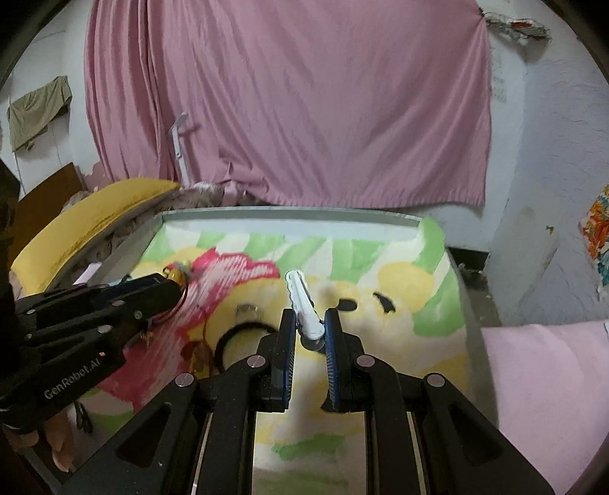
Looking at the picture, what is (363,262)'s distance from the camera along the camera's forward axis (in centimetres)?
22.3

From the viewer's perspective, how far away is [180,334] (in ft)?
0.537

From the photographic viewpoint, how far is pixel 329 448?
96 millimetres

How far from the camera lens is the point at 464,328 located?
0.418 feet

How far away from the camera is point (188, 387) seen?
0.200 ft

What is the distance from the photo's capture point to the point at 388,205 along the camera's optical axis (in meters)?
1.026

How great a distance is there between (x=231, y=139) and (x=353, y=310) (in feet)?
3.667

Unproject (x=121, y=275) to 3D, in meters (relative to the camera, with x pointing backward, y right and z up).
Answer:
(-0.216, -0.223, -0.022)

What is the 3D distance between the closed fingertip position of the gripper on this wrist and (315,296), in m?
0.062

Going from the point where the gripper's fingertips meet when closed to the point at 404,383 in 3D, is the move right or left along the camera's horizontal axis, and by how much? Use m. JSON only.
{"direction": "right", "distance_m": 0.033}

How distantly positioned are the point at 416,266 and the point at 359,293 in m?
0.065

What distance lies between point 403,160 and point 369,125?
0.210 m

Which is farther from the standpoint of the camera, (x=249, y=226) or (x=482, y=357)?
(x=249, y=226)

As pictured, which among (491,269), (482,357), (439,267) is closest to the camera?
(482,357)

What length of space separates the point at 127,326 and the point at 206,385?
0.055 meters

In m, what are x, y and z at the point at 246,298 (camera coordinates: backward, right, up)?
(-0.193, -0.051, -0.035)

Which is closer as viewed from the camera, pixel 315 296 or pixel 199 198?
pixel 315 296

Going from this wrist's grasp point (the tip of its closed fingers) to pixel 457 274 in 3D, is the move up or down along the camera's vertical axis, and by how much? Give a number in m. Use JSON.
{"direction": "up", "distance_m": 0.023}

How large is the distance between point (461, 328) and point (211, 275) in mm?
222

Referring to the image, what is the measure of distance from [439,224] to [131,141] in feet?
6.359

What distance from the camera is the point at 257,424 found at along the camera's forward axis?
110mm

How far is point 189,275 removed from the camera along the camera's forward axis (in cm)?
20.5

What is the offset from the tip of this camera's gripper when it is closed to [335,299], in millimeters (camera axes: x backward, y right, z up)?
(-57, 23, 2)

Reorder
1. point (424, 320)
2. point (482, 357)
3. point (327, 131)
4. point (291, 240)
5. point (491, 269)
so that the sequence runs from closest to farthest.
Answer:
point (482, 357), point (424, 320), point (291, 240), point (327, 131), point (491, 269)

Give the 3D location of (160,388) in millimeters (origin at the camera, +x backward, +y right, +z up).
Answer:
(-123, -104, -93)

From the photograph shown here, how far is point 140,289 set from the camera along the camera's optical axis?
0.113m

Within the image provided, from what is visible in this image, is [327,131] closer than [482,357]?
No
